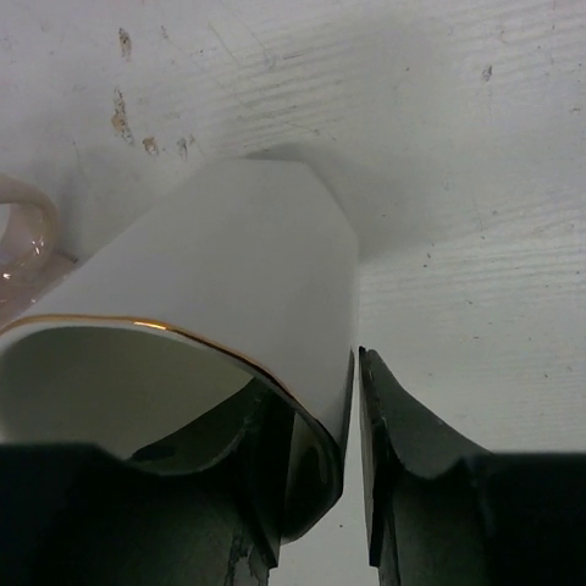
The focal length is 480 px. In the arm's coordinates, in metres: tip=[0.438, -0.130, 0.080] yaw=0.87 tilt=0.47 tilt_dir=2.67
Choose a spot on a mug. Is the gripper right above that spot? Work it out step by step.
Mug: at (225, 289)
Going straight down, the gripper lands at: (324, 375)
Offset right in the picture ~ -0.015 m
Offset up in the picture ~ 0.042 m
Picture right, in the arm's axes = (cos(yaw), sin(yaw)) = (cos(0.87), sin(0.87)) = (0.645, 0.764)
Picture up, in the arm's axes = (-sin(yaw), cos(yaw)) = (-0.764, 0.645)
Move = offset right * picture right + offset up * picture up = -0.015 * (0.645, 0.764) + 0.042 * (-0.764, 0.645) = (-0.042, 0.016) m
Target = tip + move = (0.438, -0.130) + (-0.042, 0.016) = (0.396, -0.114) m
Distance to move = sqrt((-0.042)**2 + 0.016**2) = 0.045 m
Lined up (within 0.02 m)? 0.045 >= 0.02, so no
